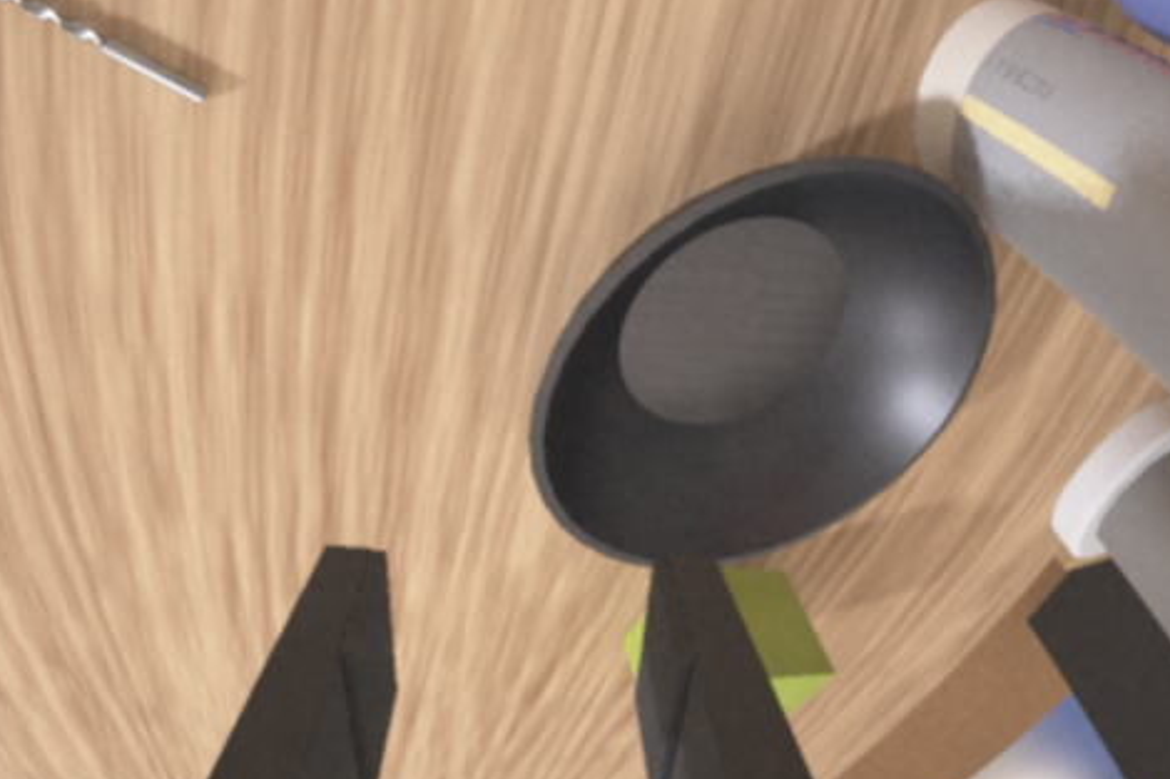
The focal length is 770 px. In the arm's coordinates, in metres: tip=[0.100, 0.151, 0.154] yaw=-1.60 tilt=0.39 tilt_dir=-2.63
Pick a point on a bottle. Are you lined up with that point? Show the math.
Bottle: at (1148, 217)
Where the gripper would land: (442, 268)
Error right in the image ≈ 0.113 m
Error up in the image ≈ 0.044 m
Image right, in the arm's axes = (cos(yaw), sin(yaw)) = (cos(-1.60), sin(-1.60)) = (-0.029, -1.000)
Image up, in the arm's axes = (-sin(yaw), cos(yaw)) = (1.000, -0.029)
Move = error right × image right + error up × image up = 0.113 × (-0.029, -1.000) + 0.044 × (1.000, -0.029) = (0.041, -0.114) m
Target = tip + move = (0.100, 0.151) + (0.041, -0.114) = (0.141, 0.037) m
Length of the move = √(0.041² + (-0.114)²) = 0.121 m
Lined up (within 0.02 m)? 0.121 ≥ 0.02, so no
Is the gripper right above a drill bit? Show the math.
Drill bit: at (105, 43)
Where the gripper would land: (442, 268)
Error right in the image ≈ -0.061 m
Error up in the image ≈ 0.057 m
Image right, in the arm's axes = (cos(yaw), sin(yaw)) = (cos(-1.60), sin(-1.60)) = (-0.029, -1.000)
Image up, in the arm's axes = (-sin(yaw), cos(yaw)) = (1.000, -0.029)
Move = error right × image right + error up × image up = -0.061 × (-0.029, -1.000) + 0.057 × (1.000, -0.029) = (0.059, 0.059) m
Target = tip + move = (0.100, 0.151) + (0.059, 0.059) = (0.159, 0.210) m
Length of the move = √(0.059² + 0.059²) = 0.083 m
Lined up (within 0.02 m)? 0.083 ≥ 0.02, so no
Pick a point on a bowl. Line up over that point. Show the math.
Bowl: at (762, 362)
Where the gripper would land: (442, 268)
Error right in the image ≈ 0.081 m
Error up in the image ≈ -0.033 m
Image right, in the arm's axes = (cos(yaw), sin(yaw)) = (cos(-1.60), sin(-1.60)) = (-0.029, -1.000)
Image up, in the arm's axes = (-sin(yaw), cos(yaw)) = (1.000, -0.029)
Move = error right × image right + error up × image up = 0.081 × (-0.029, -1.000) + (-0.033) × (1.000, -0.029) = (-0.035, -0.080) m
Target = tip + move = (0.100, 0.151) + (-0.035, -0.080) = (0.065, 0.071) m
Length of the move = √((-0.035)² + (-0.080)²) = 0.087 m
Lined up before the move (within 0.02 m)? 0.087 ≥ 0.02, so no
